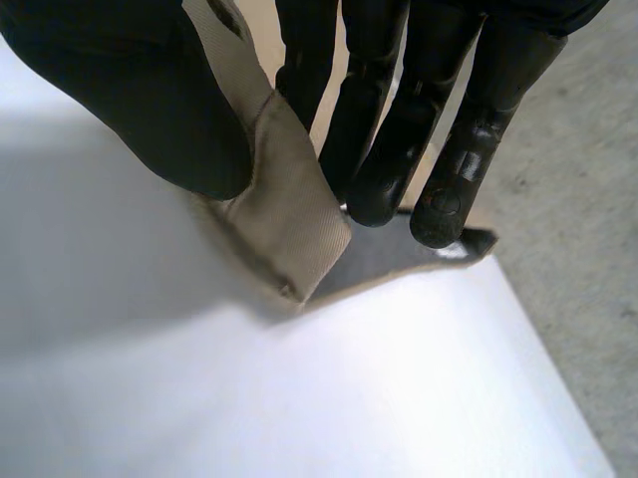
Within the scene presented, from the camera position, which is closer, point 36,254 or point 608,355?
point 36,254

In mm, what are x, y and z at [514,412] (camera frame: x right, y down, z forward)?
(157, 140, 307)

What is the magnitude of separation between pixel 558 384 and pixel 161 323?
0.54 metres

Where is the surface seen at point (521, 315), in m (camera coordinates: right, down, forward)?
(0.266, 0.102, 0.503)

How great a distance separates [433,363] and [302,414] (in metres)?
0.12

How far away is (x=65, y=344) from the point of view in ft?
0.32

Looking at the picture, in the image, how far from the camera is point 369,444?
0.530 feet

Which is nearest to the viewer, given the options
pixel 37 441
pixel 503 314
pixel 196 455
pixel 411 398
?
pixel 37 441

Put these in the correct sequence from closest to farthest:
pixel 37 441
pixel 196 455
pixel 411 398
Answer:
pixel 37 441 → pixel 196 455 → pixel 411 398

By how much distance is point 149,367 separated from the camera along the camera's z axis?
11.1 cm

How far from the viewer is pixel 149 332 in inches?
4.57

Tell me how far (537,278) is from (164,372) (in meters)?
0.53

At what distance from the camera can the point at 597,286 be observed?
1.599 feet

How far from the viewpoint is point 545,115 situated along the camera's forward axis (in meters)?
0.49

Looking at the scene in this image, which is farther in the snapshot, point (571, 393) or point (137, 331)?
point (571, 393)

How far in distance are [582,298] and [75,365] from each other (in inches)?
22.37

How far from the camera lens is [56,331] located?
0.10 metres

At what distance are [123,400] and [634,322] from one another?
0.58 meters

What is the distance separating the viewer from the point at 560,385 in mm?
500

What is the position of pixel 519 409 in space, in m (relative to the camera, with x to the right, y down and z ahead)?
(0.168, 0.143, 0.320)

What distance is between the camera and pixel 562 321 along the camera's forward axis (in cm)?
51.2

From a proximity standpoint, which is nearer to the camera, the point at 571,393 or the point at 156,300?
the point at 156,300

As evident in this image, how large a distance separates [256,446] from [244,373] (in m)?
0.02
